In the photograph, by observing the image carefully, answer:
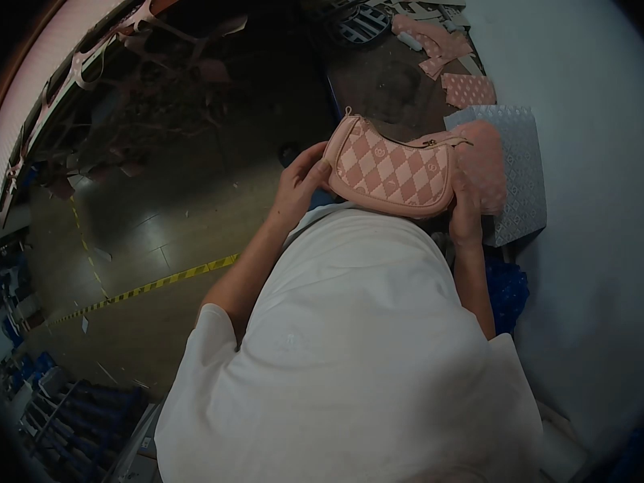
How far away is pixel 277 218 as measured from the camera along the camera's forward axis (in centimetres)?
35.7

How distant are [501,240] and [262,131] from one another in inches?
46.69

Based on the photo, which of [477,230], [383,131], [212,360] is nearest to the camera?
[212,360]

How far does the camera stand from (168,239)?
54.55 inches

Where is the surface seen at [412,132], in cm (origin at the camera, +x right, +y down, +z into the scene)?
(29.0, -35.8, 71.0)

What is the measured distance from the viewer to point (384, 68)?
0.627m

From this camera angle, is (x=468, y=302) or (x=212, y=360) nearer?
(x=212, y=360)

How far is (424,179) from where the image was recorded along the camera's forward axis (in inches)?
12.82

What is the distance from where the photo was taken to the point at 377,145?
1.058 feet

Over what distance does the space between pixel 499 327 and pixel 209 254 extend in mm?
1522

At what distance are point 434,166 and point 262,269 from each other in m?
0.293

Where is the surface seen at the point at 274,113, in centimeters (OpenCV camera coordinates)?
(-26.0, -69.0, 118.3)

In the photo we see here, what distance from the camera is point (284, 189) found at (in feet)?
1.171

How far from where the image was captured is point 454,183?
317 millimetres

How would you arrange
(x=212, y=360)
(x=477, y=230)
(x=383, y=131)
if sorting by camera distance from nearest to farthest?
(x=212, y=360), (x=477, y=230), (x=383, y=131)

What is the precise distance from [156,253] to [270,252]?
152.4 cm

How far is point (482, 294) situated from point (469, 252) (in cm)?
7.7

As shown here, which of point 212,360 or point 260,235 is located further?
point 260,235

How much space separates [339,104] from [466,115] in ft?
1.285

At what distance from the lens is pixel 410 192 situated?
33.7 centimetres

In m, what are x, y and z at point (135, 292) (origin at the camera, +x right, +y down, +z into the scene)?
(-1.493, 0.383, 1.527)

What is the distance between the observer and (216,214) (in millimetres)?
1311

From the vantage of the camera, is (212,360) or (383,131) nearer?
(212,360)
